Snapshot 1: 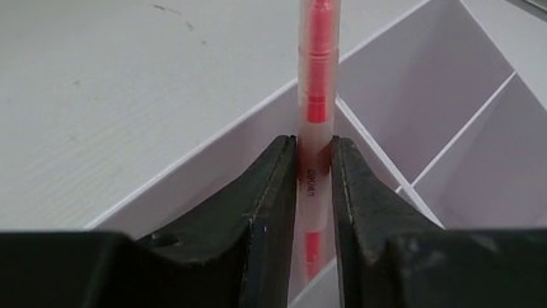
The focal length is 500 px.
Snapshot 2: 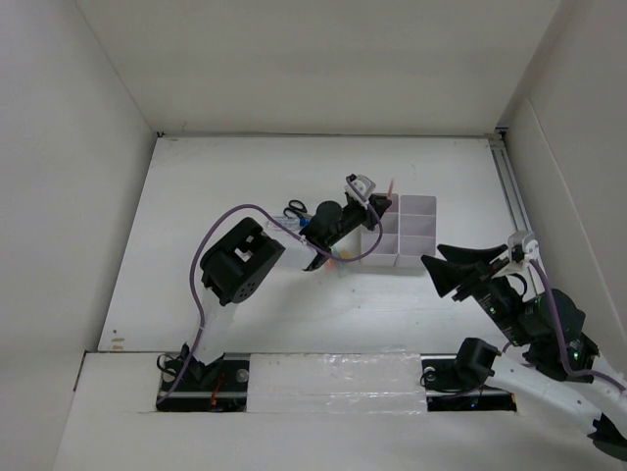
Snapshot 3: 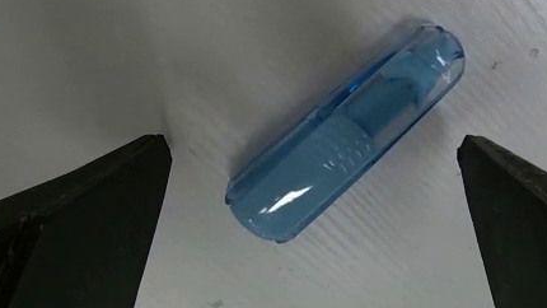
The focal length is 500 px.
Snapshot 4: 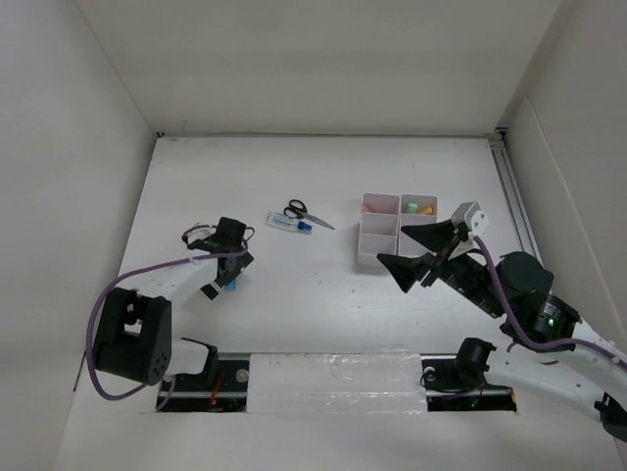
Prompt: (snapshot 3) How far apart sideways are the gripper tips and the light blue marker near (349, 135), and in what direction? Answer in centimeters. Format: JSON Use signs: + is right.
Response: {"right_cm": 1}

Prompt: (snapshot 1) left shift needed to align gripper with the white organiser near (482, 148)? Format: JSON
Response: {"answer": false}

